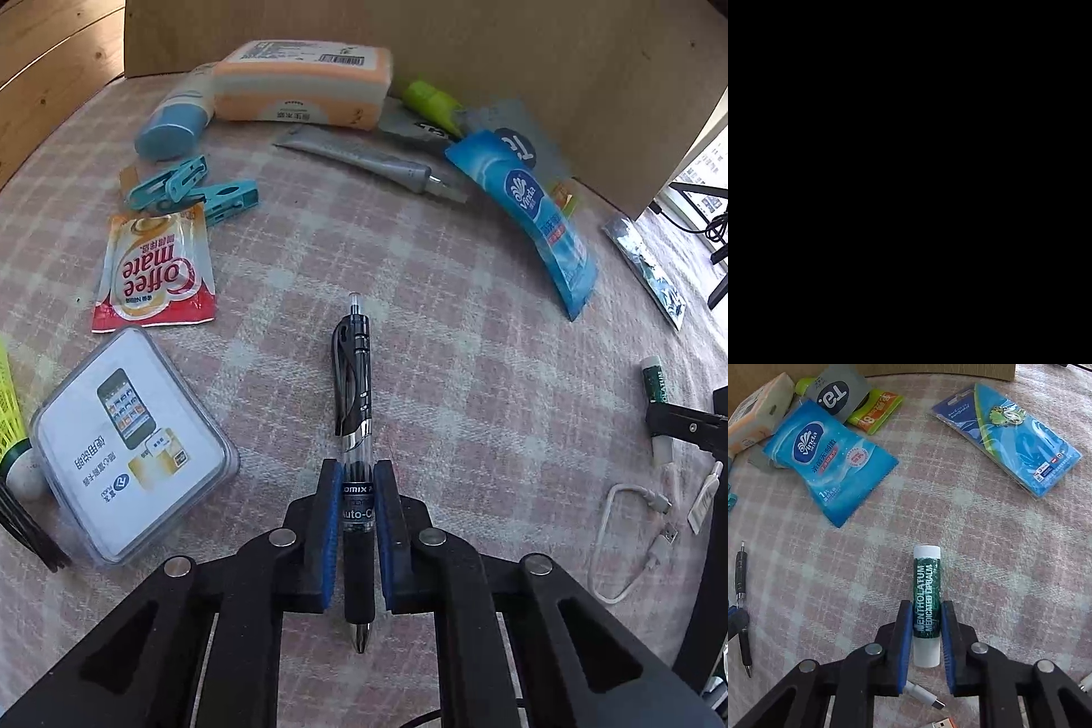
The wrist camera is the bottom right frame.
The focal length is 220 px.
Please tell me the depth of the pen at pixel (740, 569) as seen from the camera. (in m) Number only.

0.180

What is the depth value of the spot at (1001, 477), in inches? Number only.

5.1

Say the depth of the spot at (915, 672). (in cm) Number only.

12.2

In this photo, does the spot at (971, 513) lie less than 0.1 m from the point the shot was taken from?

no

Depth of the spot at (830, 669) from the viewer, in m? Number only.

0.070

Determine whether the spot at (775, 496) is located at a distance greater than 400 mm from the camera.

no

